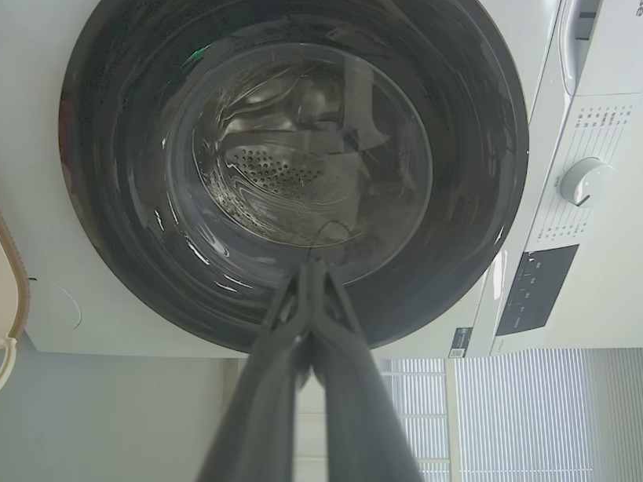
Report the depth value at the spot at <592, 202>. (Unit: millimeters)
449 millimeters
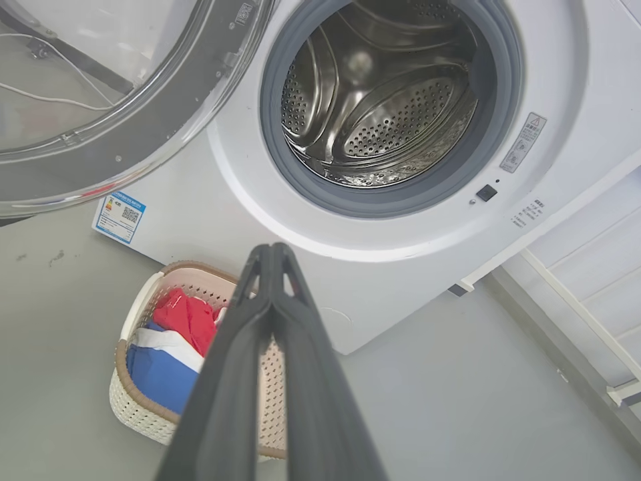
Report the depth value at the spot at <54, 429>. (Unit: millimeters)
389 millimeters
